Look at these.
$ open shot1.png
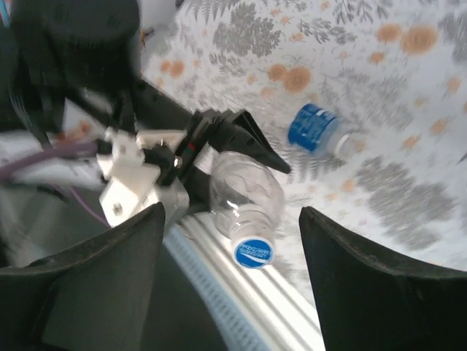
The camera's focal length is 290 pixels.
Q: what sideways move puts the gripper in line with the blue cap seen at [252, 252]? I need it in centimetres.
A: 1.4 right
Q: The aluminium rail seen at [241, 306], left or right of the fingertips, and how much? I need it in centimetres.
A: 1.1 right
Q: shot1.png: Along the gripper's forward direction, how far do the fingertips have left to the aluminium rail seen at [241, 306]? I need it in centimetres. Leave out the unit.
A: 5.3
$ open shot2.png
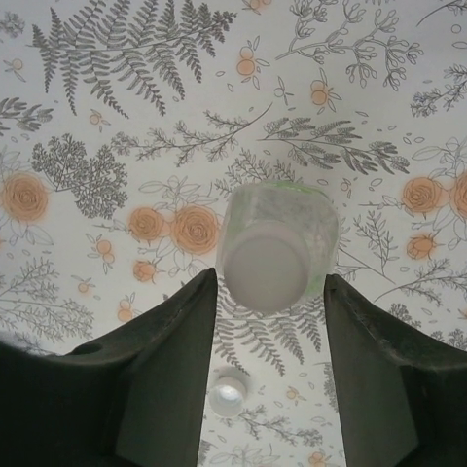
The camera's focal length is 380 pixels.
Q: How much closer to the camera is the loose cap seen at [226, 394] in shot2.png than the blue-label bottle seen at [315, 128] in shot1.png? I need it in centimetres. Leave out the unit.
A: 5.2
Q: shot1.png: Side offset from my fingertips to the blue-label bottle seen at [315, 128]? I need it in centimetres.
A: 10.8 right
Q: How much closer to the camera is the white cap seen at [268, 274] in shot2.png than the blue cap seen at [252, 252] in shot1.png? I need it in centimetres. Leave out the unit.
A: 4.5
